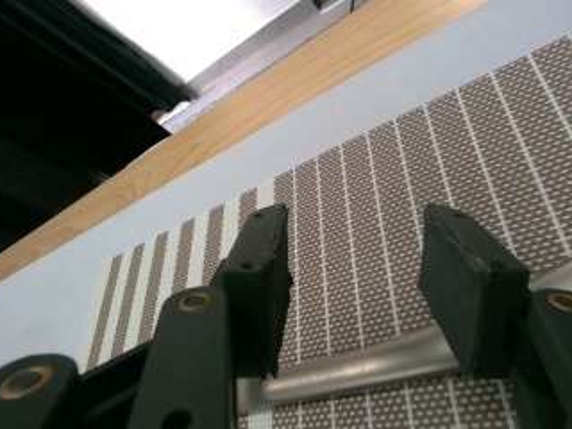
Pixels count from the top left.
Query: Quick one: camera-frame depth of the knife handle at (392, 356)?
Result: 11.1 cm
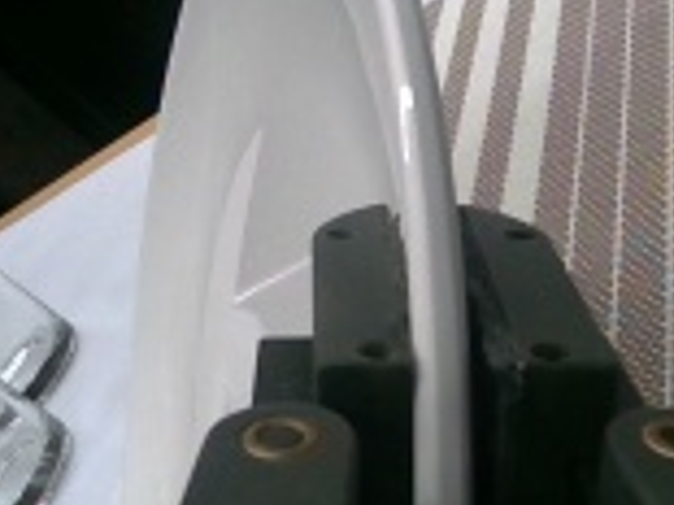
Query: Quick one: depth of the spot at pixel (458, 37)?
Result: 33.5 cm
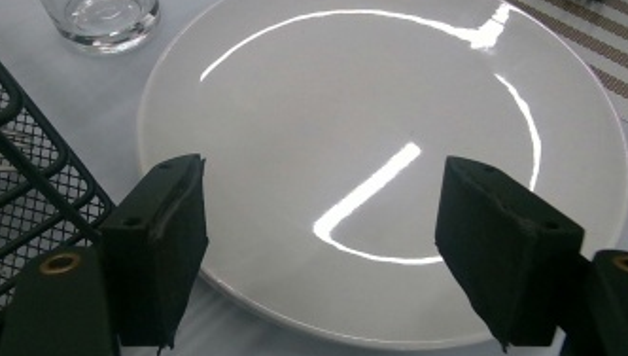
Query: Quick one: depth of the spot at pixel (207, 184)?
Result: 17.1 cm
